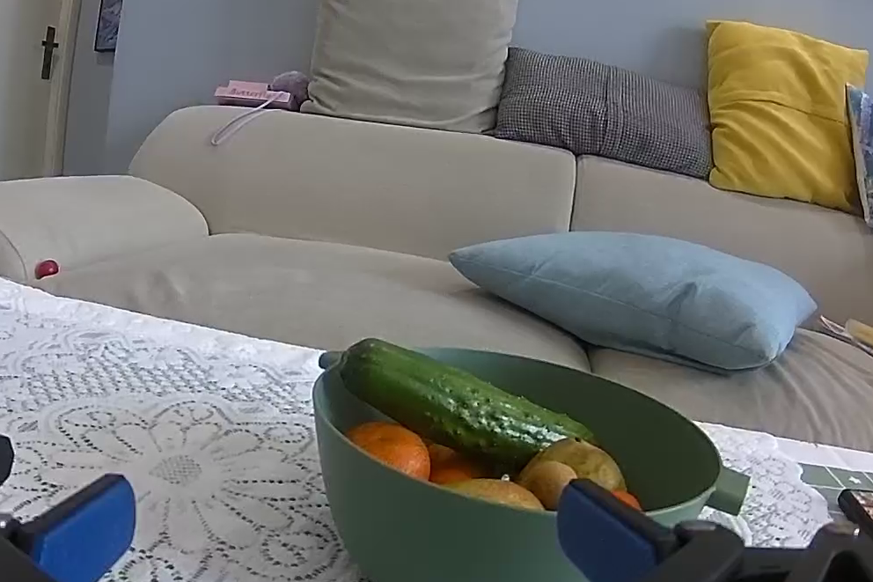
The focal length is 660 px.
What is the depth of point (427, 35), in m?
1.364
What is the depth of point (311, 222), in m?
1.371
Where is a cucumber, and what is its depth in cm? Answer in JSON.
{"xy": [448, 406], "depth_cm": 31.8}
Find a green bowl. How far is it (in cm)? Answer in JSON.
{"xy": [473, 564], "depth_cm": 22.6}
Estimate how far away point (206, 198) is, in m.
1.428
